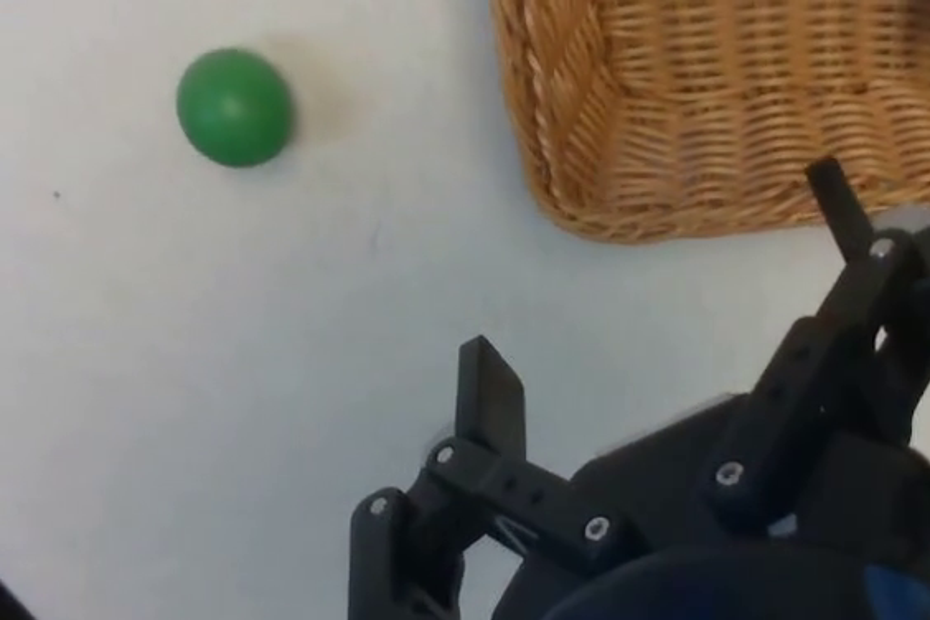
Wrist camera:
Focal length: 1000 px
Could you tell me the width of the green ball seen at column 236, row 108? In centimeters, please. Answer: Best guess: 4.3 cm.
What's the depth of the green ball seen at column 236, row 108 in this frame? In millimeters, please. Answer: I'd say 375 mm.
